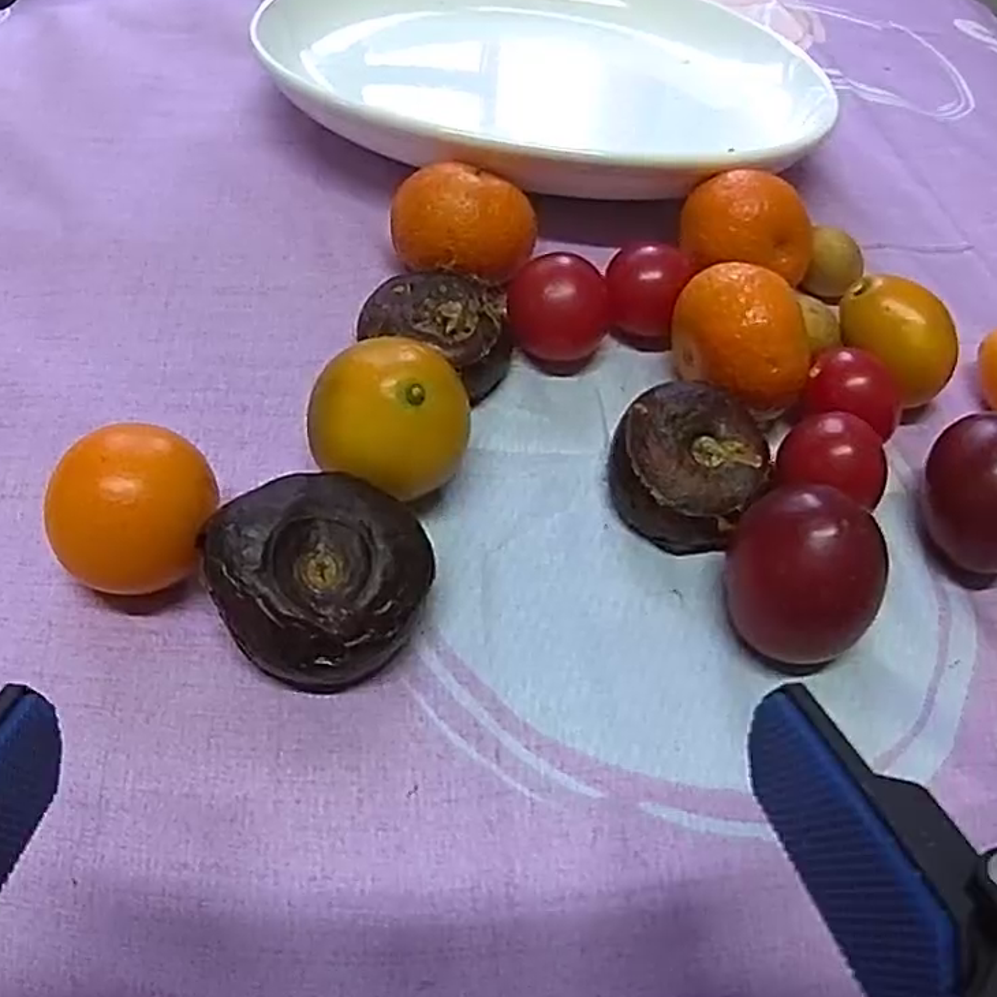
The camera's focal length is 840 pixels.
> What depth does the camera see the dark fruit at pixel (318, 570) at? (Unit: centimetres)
16.4 cm
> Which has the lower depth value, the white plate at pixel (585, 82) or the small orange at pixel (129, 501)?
the small orange
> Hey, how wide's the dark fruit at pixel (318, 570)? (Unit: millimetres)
44 mm
